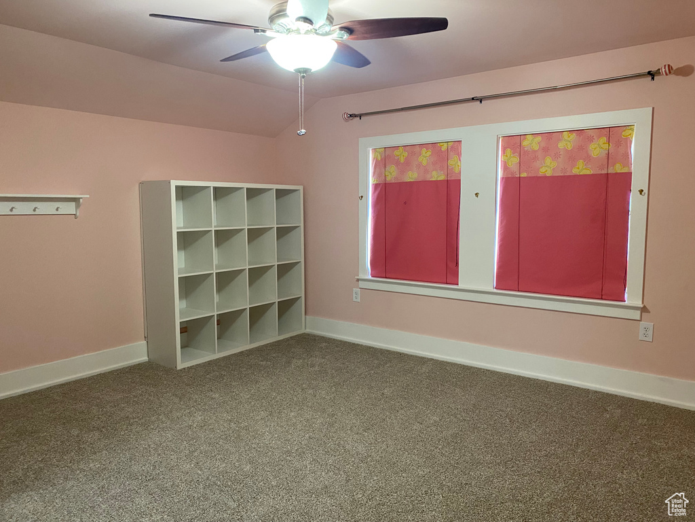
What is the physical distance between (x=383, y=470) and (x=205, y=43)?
2.49 m

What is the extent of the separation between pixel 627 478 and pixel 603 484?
134 millimetres

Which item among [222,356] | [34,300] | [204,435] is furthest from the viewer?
[222,356]

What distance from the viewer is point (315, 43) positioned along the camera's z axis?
2.08 metres

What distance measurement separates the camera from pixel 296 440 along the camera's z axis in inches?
97.2

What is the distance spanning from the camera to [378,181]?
405 cm

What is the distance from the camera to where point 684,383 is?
286 cm

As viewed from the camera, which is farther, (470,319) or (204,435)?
(470,319)

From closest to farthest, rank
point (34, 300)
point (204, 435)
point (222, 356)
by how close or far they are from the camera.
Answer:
point (204, 435) → point (34, 300) → point (222, 356)

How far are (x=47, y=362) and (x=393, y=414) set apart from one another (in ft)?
7.77

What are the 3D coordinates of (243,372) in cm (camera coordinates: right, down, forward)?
(-75, 81, 348)

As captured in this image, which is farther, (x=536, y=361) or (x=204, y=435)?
(x=536, y=361)

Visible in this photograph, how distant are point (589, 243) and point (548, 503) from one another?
1794mm

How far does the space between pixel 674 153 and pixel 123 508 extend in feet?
11.1

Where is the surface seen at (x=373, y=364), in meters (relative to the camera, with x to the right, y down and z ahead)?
(0.20, 0.79, 3.64)

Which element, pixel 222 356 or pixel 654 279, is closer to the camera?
pixel 654 279

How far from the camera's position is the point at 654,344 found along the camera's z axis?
9.67 feet

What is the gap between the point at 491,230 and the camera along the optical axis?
349cm

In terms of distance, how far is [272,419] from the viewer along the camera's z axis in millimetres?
2719

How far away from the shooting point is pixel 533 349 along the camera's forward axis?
3.37 metres

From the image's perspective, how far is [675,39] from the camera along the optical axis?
2750 mm

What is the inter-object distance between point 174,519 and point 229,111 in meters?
3.15

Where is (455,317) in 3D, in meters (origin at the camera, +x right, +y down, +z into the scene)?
(0.84, 0.44, 3.71)
